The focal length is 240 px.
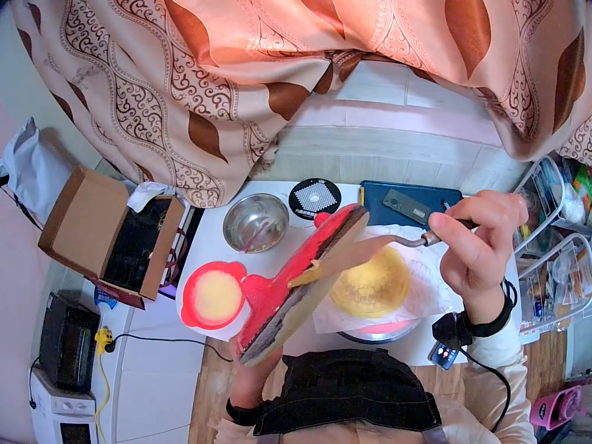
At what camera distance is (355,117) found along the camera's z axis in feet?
2.045

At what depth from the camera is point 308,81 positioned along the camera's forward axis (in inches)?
19.51

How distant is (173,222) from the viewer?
0.748 metres

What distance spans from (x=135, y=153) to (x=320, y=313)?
0.738 metres

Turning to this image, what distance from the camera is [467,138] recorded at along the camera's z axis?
565 millimetres

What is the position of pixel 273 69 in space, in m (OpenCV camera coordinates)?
(-0.054, -0.352, 0.479)

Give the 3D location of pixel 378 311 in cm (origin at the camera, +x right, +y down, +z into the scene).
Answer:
(17.8, 19.4, 47.9)

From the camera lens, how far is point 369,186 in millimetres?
827

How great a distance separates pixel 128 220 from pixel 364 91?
92.8cm

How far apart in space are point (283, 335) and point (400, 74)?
58.7cm

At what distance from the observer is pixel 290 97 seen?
528 mm

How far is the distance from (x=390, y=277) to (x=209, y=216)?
2.229 ft

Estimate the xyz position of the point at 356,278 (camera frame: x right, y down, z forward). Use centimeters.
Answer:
(13.3, 12.3, 50.9)

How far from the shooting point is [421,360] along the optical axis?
1.715 feet

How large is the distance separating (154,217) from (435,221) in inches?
34.98

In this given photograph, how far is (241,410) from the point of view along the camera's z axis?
0.952 feet

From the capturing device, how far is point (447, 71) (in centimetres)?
34.6
